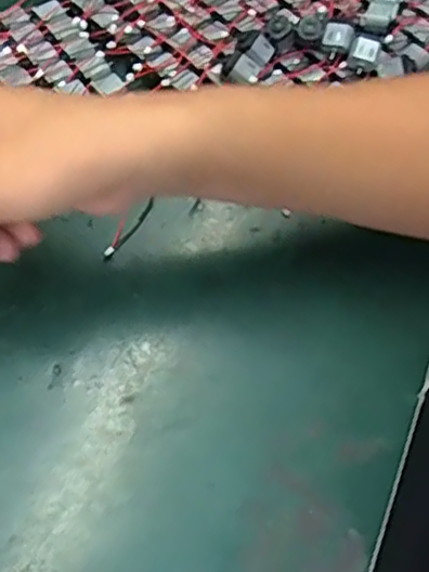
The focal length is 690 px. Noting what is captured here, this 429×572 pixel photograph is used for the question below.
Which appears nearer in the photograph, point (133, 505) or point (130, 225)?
point (133, 505)

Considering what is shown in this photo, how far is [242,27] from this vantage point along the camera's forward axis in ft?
1.514

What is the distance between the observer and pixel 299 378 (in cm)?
39.9

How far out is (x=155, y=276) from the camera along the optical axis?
0.407 m

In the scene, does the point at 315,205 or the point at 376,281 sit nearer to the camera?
the point at 315,205

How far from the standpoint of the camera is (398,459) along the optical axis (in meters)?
0.383

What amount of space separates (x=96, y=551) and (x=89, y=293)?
0.435 feet

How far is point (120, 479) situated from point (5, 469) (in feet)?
0.189

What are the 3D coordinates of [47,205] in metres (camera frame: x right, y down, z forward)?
(-0.071, -0.034, 0.286)

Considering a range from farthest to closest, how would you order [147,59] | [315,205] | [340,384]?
1. [147,59]
2. [340,384]
3. [315,205]

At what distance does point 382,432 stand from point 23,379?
0.633ft

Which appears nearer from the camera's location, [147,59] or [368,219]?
[368,219]

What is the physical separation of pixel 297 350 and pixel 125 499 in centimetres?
12.5

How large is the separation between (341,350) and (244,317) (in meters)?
0.057

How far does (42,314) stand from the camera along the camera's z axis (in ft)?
1.266

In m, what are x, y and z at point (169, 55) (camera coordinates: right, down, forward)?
(-0.029, -0.153, 0.445)

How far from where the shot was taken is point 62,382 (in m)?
0.374

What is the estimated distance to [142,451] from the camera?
36.8 cm

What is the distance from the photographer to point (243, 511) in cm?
36.7

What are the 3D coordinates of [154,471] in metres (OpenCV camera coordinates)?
(-0.031, 0.093, 0.366)

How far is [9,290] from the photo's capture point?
38.5cm

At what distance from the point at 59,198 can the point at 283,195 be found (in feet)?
0.382

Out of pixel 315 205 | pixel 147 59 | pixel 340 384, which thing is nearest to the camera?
pixel 315 205
